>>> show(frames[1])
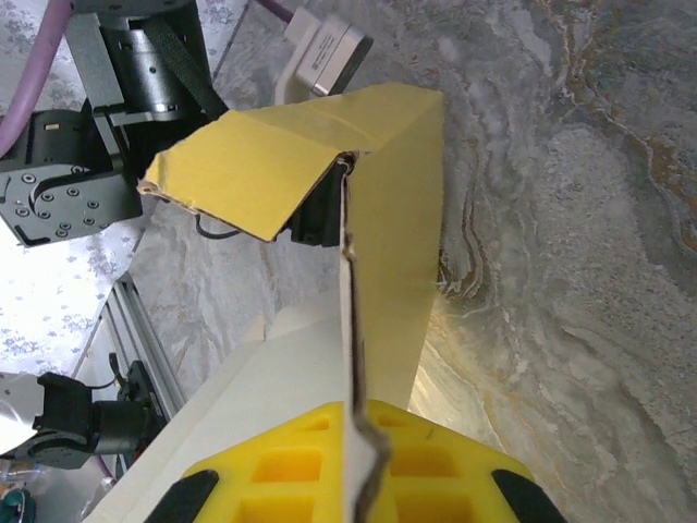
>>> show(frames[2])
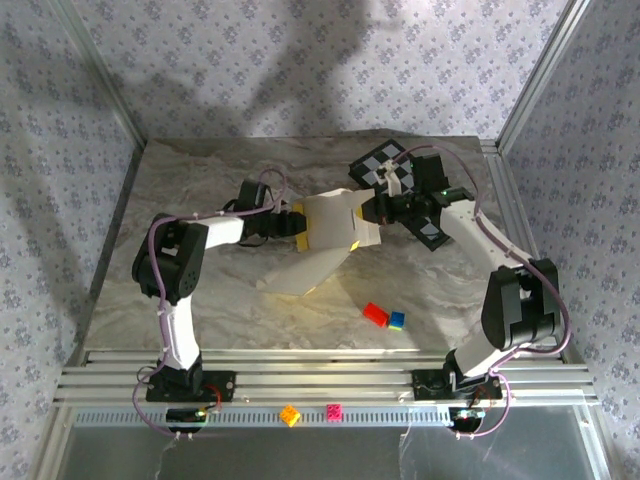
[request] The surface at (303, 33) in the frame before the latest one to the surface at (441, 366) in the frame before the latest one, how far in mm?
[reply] 226 mm
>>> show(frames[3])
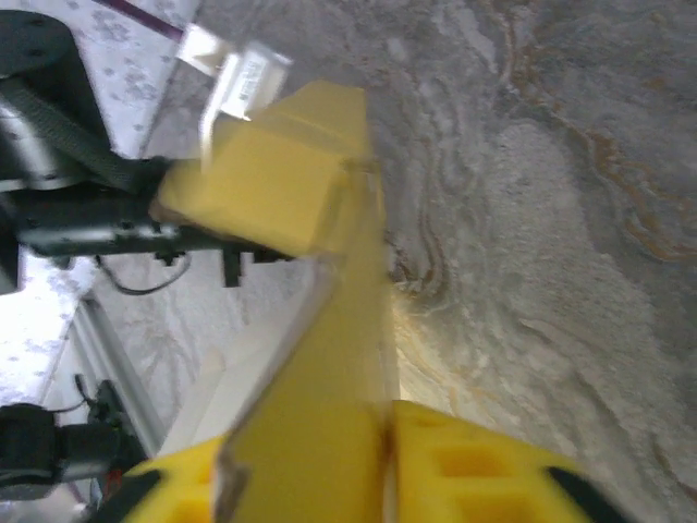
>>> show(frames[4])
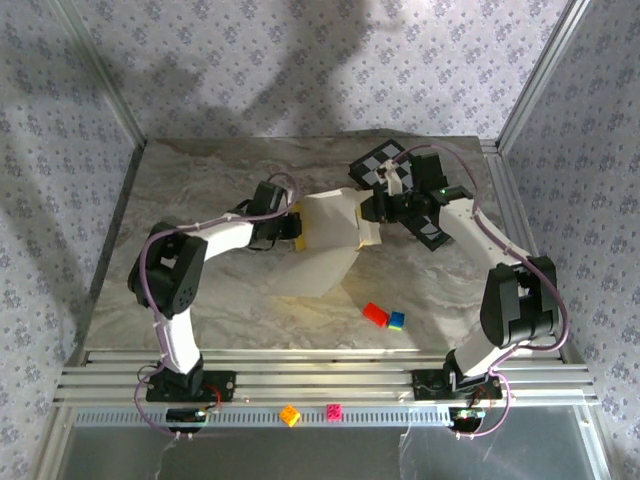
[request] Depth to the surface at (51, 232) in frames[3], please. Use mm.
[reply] 225 mm
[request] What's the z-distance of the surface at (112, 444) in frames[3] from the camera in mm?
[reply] 500 mm
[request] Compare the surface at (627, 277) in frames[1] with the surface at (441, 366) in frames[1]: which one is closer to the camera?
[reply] The surface at (627, 277) in frames[1]
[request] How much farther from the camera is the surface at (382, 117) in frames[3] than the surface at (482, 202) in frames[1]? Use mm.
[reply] 53 mm
